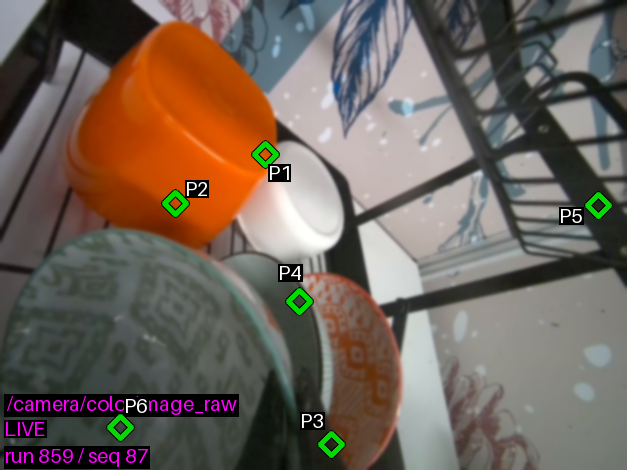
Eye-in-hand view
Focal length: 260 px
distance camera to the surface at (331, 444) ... 6.4 cm
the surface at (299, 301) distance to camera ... 12.7 cm
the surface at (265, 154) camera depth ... 15.8 cm
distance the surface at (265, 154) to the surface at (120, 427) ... 15.0 cm
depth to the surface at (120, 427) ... 11.8 cm
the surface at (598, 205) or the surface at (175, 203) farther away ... the surface at (598, 205)
